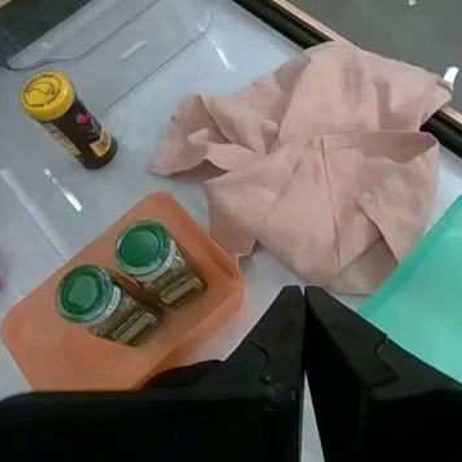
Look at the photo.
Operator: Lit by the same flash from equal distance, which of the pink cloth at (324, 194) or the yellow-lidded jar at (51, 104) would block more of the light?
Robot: the pink cloth
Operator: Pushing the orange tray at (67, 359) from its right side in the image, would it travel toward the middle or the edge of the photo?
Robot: the edge
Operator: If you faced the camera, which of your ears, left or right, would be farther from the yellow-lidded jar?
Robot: left
